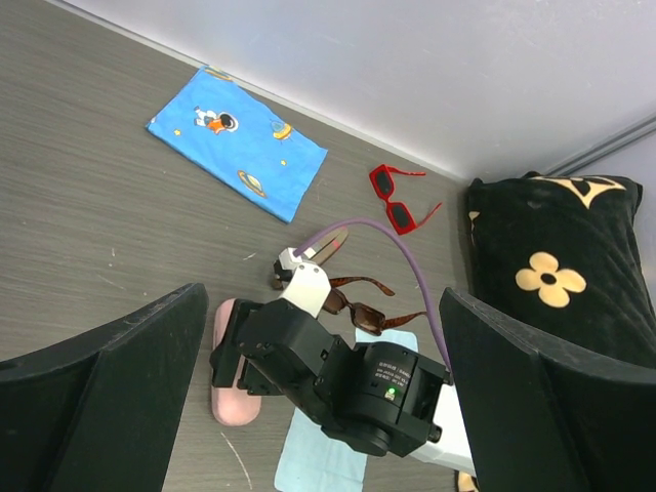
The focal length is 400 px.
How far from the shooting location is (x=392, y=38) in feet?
2.225

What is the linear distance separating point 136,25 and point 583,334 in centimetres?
90.4

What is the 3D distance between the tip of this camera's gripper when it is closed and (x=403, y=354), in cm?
20.7

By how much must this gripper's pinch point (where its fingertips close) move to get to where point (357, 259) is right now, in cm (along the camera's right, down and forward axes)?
(5.4, 0.5, 57.7)

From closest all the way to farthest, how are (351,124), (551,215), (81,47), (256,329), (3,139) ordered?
(256,329)
(3,139)
(81,47)
(551,215)
(351,124)

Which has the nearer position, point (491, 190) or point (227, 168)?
point (227, 168)

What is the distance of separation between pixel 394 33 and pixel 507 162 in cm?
46.7

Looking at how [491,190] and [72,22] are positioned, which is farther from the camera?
[491,190]

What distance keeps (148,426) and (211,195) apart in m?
0.549

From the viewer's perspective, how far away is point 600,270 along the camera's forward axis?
2.320 ft

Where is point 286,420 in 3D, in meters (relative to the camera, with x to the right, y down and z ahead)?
(-0.058, 0.239, 0.552)

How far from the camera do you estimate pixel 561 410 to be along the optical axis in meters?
0.073

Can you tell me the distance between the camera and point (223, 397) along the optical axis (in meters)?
0.482

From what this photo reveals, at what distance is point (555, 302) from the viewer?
69.9cm

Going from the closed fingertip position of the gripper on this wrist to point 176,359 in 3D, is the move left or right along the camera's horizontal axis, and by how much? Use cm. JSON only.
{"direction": "left", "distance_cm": 4.3}

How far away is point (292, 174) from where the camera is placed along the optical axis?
711mm

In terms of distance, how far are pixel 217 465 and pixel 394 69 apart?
691mm

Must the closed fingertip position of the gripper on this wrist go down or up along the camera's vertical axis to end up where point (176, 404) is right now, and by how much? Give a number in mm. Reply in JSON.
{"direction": "down", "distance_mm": 31}

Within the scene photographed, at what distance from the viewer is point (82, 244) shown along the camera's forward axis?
0.497 metres

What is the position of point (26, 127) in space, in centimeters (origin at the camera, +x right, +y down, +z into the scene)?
(-39.0, -15.4, 51.2)

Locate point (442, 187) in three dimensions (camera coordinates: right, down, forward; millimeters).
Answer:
(269, -142, 947)

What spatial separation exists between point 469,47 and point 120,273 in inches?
26.14

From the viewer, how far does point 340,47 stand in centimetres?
69.4

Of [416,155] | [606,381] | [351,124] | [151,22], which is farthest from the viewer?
[416,155]

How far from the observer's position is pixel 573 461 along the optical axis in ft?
0.231

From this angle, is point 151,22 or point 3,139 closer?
point 3,139

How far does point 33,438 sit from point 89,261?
0.499 m
